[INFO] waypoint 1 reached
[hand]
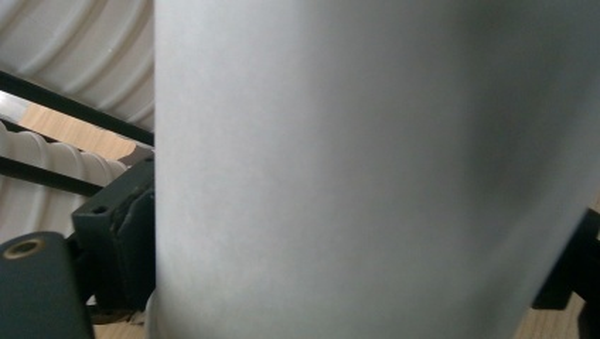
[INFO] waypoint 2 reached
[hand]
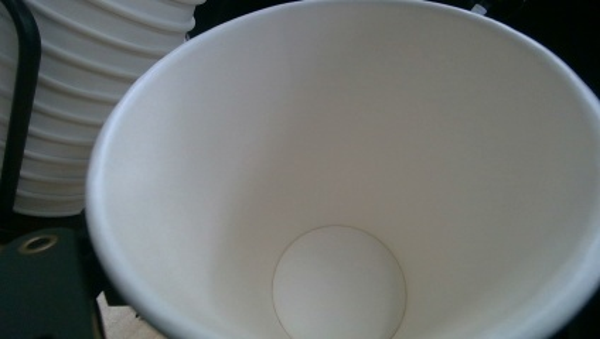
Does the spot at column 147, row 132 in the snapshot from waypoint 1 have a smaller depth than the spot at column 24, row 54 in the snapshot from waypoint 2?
no
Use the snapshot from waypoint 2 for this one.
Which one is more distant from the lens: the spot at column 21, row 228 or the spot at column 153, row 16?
the spot at column 21, row 228
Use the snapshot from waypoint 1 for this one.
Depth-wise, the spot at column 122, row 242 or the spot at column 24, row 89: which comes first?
the spot at column 122, row 242
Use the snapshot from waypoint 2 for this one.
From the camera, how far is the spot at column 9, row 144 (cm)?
14 cm
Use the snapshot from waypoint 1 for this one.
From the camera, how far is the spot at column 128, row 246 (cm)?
6 cm
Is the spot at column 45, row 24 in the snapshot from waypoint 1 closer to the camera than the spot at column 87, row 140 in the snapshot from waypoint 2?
yes
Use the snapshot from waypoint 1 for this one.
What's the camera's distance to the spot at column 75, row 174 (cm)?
15 cm
